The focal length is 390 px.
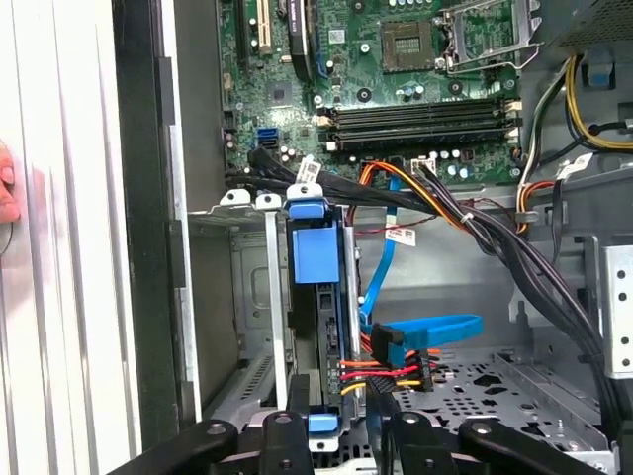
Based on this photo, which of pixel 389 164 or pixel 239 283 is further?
pixel 239 283

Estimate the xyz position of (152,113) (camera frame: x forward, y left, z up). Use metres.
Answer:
(0.178, 0.073, 0.059)

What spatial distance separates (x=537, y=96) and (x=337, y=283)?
0.262m

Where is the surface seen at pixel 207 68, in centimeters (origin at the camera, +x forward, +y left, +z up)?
(29.6, 8.1, 13.1)

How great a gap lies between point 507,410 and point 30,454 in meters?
0.422

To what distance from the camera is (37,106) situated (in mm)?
368

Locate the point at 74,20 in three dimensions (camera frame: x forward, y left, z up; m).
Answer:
(0.364, 0.224, 0.208)

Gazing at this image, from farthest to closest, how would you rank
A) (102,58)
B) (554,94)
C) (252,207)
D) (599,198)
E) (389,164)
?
(102,58)
(554,94)
(389,164)
(599,198)
(252,207)

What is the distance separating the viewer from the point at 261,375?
28.3cm

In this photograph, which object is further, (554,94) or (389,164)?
(554,94)

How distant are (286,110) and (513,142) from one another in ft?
0.622

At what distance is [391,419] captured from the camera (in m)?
0.117

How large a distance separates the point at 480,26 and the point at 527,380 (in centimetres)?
27.7

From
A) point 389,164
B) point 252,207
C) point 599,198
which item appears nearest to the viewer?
point 252,207

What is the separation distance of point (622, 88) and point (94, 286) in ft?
1.620

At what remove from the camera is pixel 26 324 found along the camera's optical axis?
0.370 meters

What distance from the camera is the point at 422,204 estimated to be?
0.906ft

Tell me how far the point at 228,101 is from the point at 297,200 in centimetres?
18.4

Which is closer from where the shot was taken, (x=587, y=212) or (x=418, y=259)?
(x=587, y=212)

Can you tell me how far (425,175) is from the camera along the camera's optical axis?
28.9 cm

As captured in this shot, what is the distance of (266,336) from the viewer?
34.8 cm

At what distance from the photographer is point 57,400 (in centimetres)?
36.7

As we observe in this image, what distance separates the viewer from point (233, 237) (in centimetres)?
34.9
